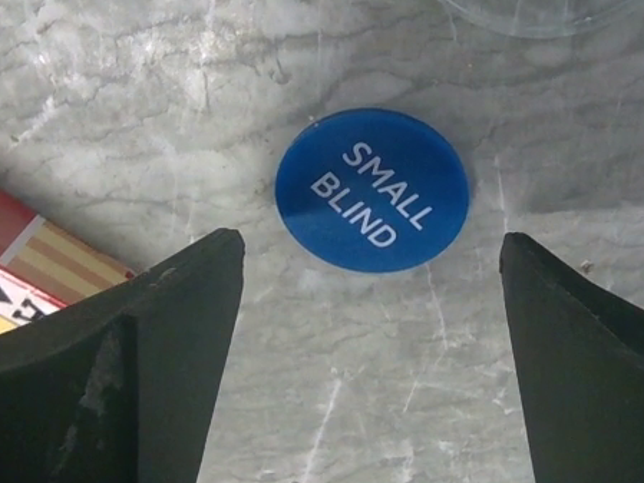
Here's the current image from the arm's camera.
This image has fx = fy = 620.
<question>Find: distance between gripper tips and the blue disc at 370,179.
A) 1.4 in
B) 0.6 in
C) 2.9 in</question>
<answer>B</answer>
